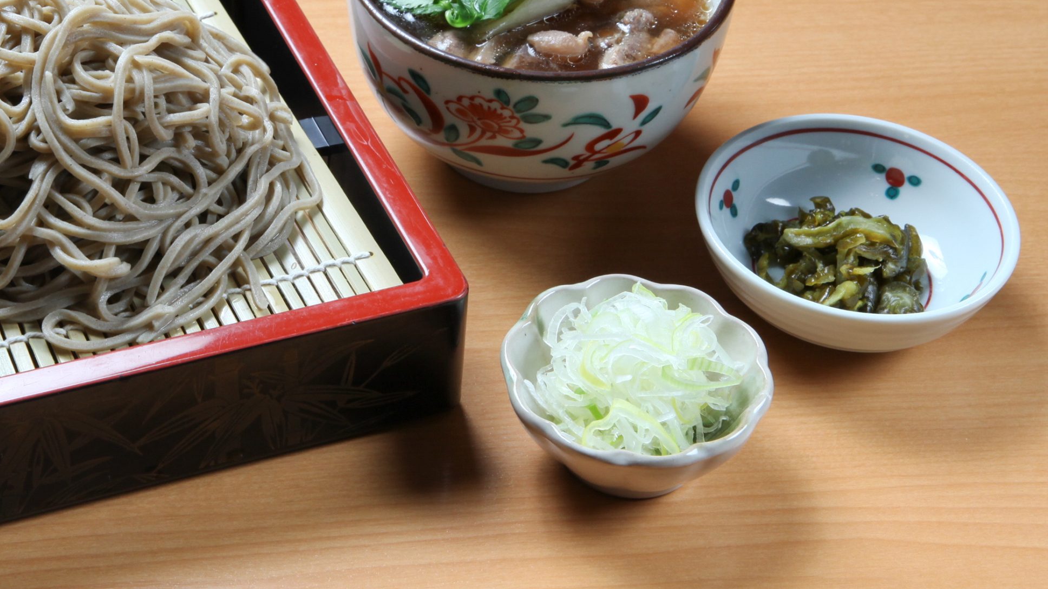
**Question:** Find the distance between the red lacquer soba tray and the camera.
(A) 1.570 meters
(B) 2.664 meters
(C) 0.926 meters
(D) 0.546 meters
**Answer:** (D) 0.546 meters

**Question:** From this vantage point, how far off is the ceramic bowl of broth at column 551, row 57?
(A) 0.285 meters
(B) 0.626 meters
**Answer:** (B) 0.626 meters

